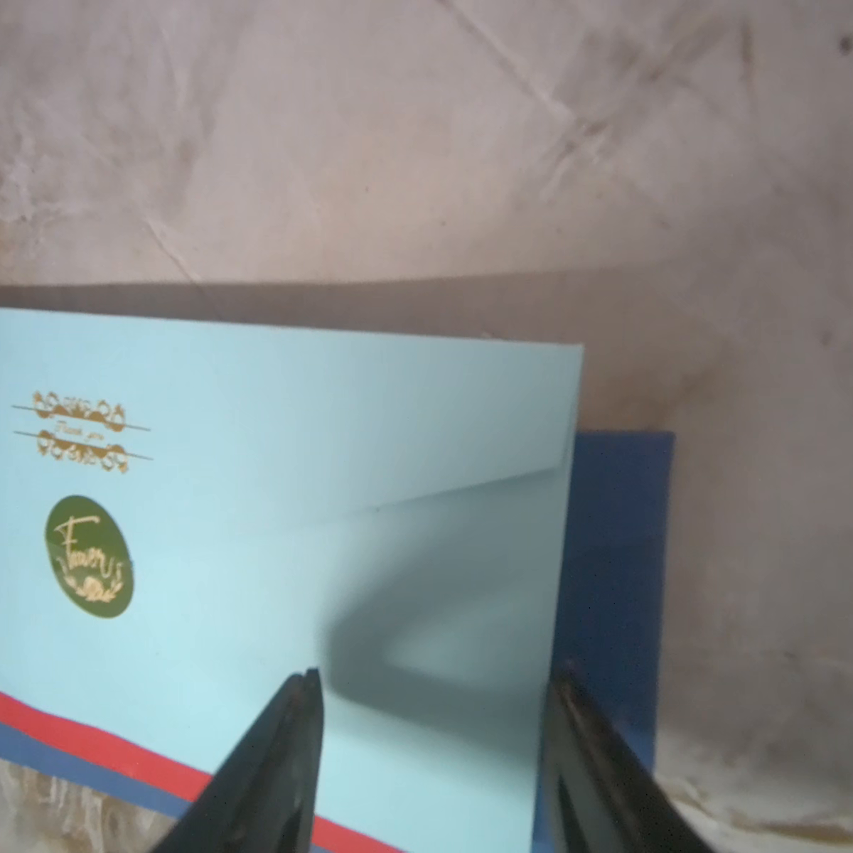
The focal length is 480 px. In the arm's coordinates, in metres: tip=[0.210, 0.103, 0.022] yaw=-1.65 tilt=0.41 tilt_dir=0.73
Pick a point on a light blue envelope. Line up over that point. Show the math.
Light blue envelope: pixel (323, 484)
Going straight down, the gripper lands at: (437, 685)
Gap right in the image ≈ -0.024 m
Gap up in the image ≈ 0.038 m
Image right, in the arm's axes = (cos(yaw), sin(yaw)) = (cos(-1.65), sin(-1.65)) = (-0.079, -0.997)
Image up, in the arm's axes = (-sin(yaw), cos(yaw)) = (0.997, -0.079)
Move = gap right × image right + gap up × image up = -0.024 × (-0.079, -0.997) + 0.038 × (0.997, -0.079) = (0.040, 0.021) m
New position = tip + move = (0.210, 0.103) + (0.040, 0.021) = (0.250, 0.124) m
Length of the move = √(0.040² + 0.021²) = 0.045 m
Lined up before the move (within 0.02 m)? 0.045 ≥ 0.02, so no
